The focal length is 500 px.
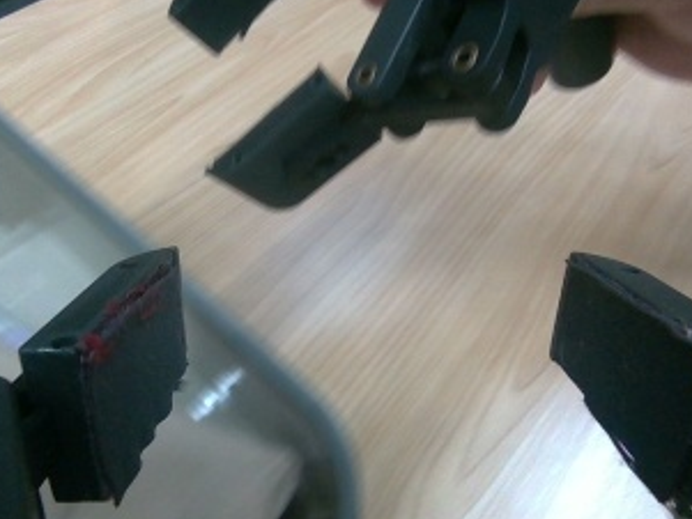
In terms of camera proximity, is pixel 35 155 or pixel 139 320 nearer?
pixel 139 320

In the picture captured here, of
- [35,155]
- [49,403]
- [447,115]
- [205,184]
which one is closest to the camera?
[49,403]

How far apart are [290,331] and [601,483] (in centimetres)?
15.2

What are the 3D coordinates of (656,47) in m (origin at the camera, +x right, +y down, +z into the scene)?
(0.095, -0.065, 0.156)

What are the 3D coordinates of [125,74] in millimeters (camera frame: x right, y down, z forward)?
(-163, -136, 360)

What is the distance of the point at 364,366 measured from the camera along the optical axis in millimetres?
240

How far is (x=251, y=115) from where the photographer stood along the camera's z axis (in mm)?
339

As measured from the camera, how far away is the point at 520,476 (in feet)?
0.705

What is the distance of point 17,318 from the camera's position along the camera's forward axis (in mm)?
240

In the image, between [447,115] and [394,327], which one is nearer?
[447,115]

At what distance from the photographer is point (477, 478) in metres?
0.213

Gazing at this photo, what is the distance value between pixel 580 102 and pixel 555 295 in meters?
0.168

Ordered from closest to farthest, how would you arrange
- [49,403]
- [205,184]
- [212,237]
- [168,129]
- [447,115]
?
[49,403], [447,115], [212,237], [205,184], [168,129]

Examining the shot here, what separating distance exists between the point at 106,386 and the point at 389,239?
0.225m

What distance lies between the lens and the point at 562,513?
0.680ft

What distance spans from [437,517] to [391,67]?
0.180 metres

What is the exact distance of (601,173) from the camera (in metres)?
0.320

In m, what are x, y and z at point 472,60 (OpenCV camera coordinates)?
(0.023, -0.037, 0.094)

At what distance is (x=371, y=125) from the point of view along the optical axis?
11.7cm

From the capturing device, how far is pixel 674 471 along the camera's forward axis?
0.073 m

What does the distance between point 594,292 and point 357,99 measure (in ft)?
0.203

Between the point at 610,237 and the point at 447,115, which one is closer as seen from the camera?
the point at 447,115

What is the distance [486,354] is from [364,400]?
0.065 m
